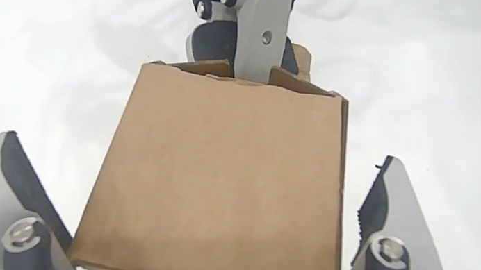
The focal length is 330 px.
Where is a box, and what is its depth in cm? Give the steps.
Pixel: (219, 191)
Endpoints: (105, 156), (341, 212)
Size in the image = √((341 − 105)² + (212 − 156)²) = 243 px
Actual size ≈ 7.8 cm
Distance from the camera = focal length × actual size ÷ size in the image = 330 × 7.8 ÷ 243 = 10.6 cm
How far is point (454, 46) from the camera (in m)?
0.252
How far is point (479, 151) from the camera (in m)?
0.205
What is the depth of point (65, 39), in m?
0.253
